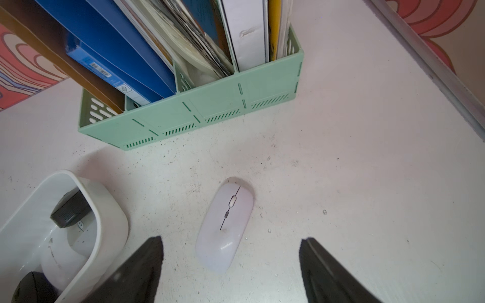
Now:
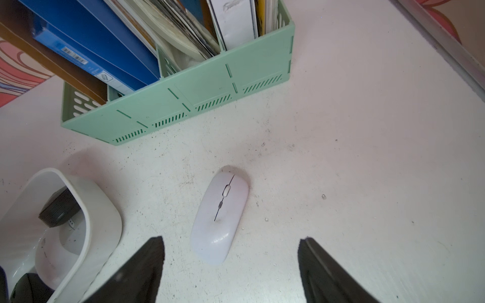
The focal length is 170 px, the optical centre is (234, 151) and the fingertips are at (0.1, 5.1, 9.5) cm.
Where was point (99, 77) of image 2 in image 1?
[119, 88]
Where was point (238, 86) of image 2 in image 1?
[247, 102]
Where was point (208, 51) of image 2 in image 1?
[221, 69]
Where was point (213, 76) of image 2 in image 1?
[225, 92]
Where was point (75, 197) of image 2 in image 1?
[87, 200]
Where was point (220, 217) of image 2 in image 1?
[225, 227]
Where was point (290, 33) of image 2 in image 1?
[299, 60]
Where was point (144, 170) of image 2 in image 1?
[153, 176]
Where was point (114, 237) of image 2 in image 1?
[120, 240]
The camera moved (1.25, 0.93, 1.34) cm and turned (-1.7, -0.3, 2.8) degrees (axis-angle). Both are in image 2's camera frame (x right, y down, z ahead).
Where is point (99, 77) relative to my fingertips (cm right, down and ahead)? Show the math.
In image 1: (119, 88)
Lens distortion: small
Without the rotation = (119, 88) rotated by (1.7, 0.3, -2.8) degrees = (116, 88)
Shift in x = 116 - 99 = 17 px
Pixels from centre = 116 - 234 = -118 px
Depth = (focal length · move right - pixels from centre · move ahead) / shift = (170 · 1.25 - (-118) · 1.34) / 17 = (212.5 - (-158.12)) / 17 = 370.62 / 17 = 21.8 cm
Right of the camera ≈ -17.3 cm
Down from the camera ≈ -8.9 cm
Offset = (right, down, depth) - fingertips = (-17.3, -8.9, 21.8) - (0.1, 5.1, 9.5) = (-17.4, -14.0, 12.3) cm
Is that point where the fingertips would close? no
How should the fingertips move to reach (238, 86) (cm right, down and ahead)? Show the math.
In image 1: (247, 102)
Lens distortion: small, but non-square pixels can throw off triangulation
Depth ≈ 25.2 cm
Right of the camera ≈ 0.7 cm
Down from the camera ≈ -9.0 cm
Offset = (right, down, depth) - fingertips = (0.7, -9.0, 25.2) - (0.1, 5.1, 9.5) = (0.6, -14.1, 15.7) cm
Is that point where the fingertips would close? no
